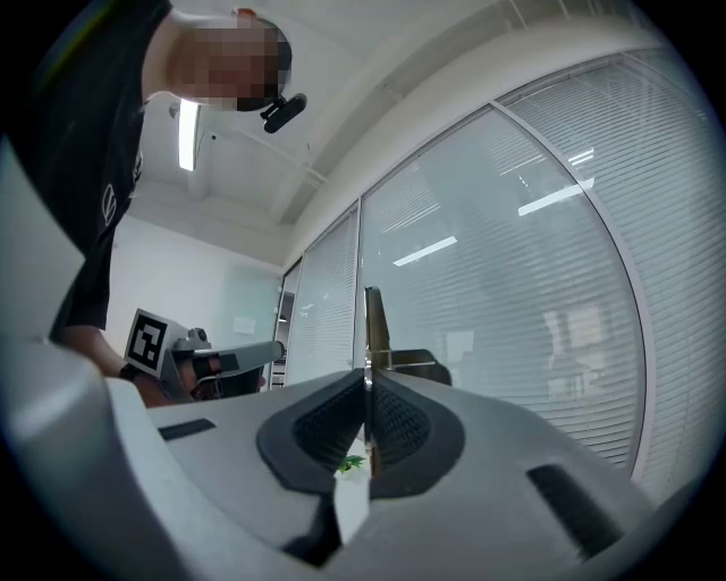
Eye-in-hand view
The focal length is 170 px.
The distance from the camera to the surface at (x=342, y=358) is 93.5 centimetres.
From the camera's viewpoint, the closer of the surface at (x=354, y=326) and the surface at (x=226, y=246) is the surface at (x=354, y=326).
Of the surface at (x=321, y=335) and the surface at (x=469, y=364), the one nearer the lens is the surface at (x=469, y=364).
In this image, the depth of the surface at (x=217, y=274) is roughly 209.4 centimetres.
The camera is separated from the surface at (x=349, y=334) by 94.2 centimetres.
